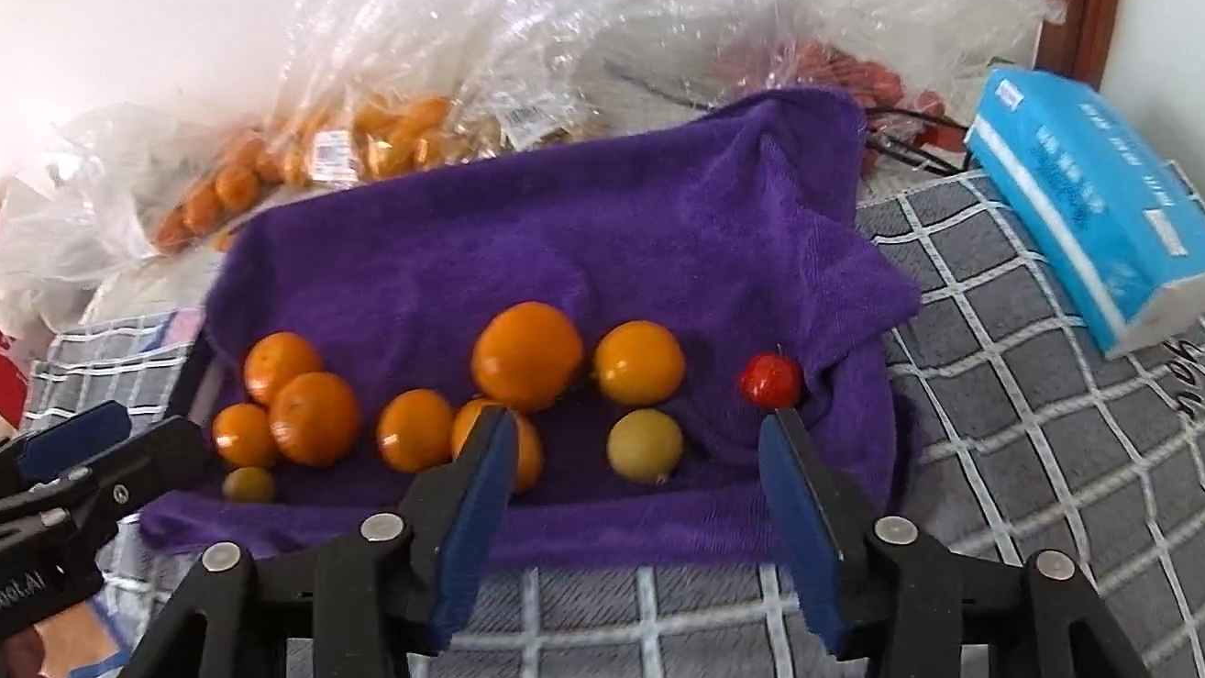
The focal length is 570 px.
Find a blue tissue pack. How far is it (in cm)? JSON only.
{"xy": [1104, 250], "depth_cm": 18.8}
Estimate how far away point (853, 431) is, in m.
0.176
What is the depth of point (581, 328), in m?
0.252
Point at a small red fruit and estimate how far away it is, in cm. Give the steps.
Location: (768, 382)
Edge pixels: (745, 369), (800, 396)
Size in pixels = √((800 − 745)² + (396 − 369)²) = 61 px
Real size ≈ 2.3 cm
Distance from the camera = focal length × real size ÷ size in pixels = 570 × 2.3 ÷ 61 = 21.5 cm
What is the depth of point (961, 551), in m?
0.156
